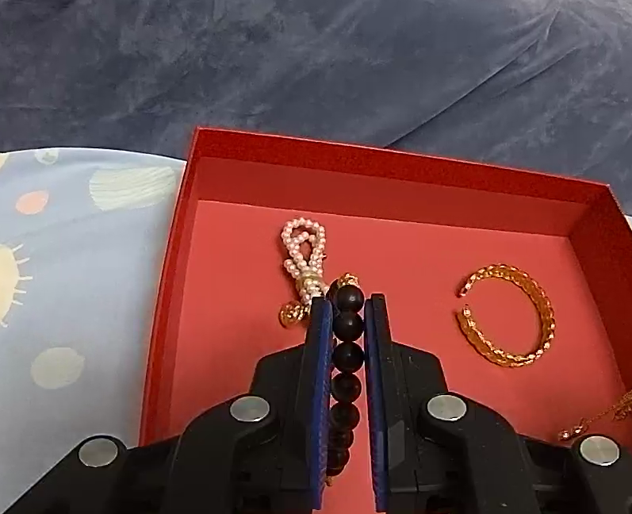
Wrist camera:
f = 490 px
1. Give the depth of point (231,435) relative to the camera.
8cm
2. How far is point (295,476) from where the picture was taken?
8cm
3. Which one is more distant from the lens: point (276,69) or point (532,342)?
point (276,69)
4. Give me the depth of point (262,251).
24cm
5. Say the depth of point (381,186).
25cm
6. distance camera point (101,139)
67cm
